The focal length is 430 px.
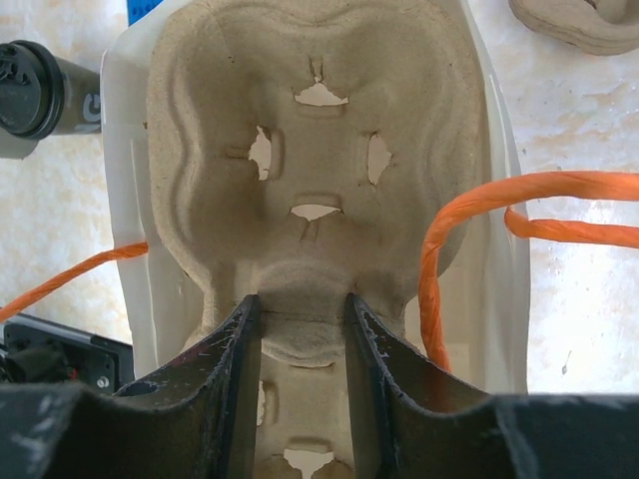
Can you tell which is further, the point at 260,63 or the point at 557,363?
the point at 557,363

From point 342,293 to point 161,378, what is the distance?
0.077 metres

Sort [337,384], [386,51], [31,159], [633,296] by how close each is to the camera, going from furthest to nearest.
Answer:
[31,159]
[633,296]
[337,384]
[386,51]

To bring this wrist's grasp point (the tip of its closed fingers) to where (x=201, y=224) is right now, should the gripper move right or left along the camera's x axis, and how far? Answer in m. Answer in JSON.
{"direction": "left", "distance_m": 0.036}

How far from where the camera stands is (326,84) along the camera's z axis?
0.516 ft

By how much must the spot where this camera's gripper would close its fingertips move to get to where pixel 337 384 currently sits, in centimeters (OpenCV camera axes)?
(1.2, 3.6, 2.2)

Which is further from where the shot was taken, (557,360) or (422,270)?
(557,360)

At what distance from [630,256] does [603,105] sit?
0.117 metres

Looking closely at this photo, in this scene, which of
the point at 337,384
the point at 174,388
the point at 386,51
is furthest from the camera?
the point at 337,384

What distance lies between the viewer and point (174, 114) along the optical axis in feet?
0.442

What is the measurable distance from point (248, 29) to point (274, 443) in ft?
0.515

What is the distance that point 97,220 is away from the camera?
20.22 inches

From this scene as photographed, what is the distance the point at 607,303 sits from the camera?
1.108 feet

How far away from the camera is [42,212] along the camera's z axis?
0.546m

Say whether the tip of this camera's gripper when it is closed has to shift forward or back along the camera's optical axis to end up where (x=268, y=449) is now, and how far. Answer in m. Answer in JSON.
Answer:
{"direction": "forward", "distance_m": 0.029}

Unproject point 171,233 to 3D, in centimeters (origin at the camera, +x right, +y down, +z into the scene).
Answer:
(-4.9, -0.2, 14.2)

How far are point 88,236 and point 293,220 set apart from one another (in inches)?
17.59

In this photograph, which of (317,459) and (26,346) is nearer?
(317,459)

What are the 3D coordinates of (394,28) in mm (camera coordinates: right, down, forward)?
(22, -62, 127)

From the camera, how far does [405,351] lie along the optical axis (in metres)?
0.094

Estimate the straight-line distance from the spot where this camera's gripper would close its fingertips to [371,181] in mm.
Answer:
55

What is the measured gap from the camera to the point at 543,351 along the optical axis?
359mm

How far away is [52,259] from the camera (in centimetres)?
55.1

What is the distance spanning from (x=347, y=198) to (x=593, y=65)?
0.888 ft

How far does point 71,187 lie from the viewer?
523mm

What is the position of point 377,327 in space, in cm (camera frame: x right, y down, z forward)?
(1.5, 2.2, 11.0)
